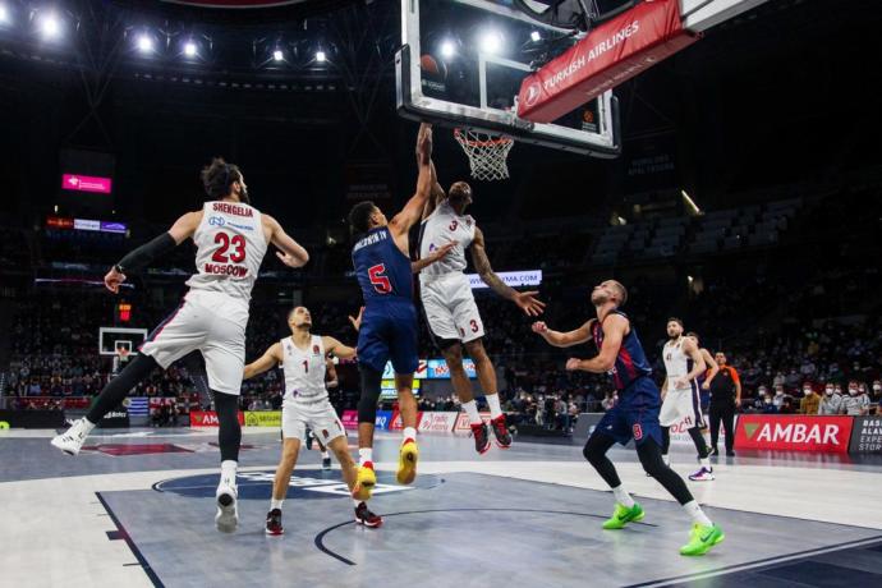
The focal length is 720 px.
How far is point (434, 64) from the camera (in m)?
8.27
